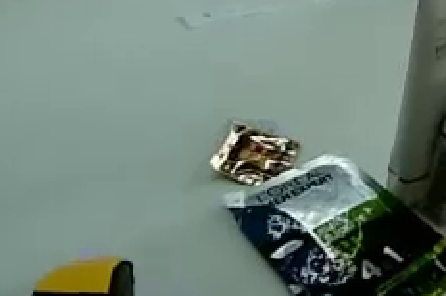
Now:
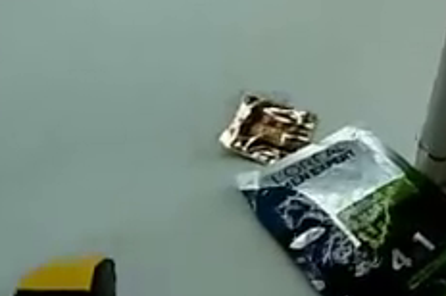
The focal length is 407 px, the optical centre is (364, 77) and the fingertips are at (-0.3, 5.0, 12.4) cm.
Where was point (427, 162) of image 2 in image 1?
[398, 184]
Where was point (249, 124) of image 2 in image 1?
[237, 150]
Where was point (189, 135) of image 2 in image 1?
[181, 161]
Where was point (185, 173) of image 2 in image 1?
[177, 195]
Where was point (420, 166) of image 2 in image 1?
[391, 188]
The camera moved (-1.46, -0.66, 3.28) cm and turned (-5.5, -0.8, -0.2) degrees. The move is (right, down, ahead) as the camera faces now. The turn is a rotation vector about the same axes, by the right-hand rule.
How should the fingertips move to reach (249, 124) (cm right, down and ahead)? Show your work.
Match in image 1: (237, 150)
Lens distortion: too large to triangulate
Depth by eye ≈ 31.8 cm
Right of the camera ≈ -9.3 cm
Down from the camera ≈ 3.8 cm
From the fingertips = (right, down, depth) − fingertips = (-9.3, 3.8, 31.8) − (-0.3, 5.0, 12.4) = (-9.0, -1.2, 19.4) cm
Would the fingertips close on that exact spot? no
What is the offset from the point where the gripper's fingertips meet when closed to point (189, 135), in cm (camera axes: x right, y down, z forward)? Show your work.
Match in image 1: (181, 161)
Lens distortion: too large to triangulate
Depth by eye ≈ 30.4 cm
Right of the camera ≈ -14.1 cm
Down from the camera ≈ 4.6 cm
From the fingertips = (right, down, depth) − fingertips = (-14.1, 4.6, 30.4) − (-0.3, 5.0, 12.4) = (-13.8, -0.4, 18.0) cm
Would the fingertips close on that exact spot? no
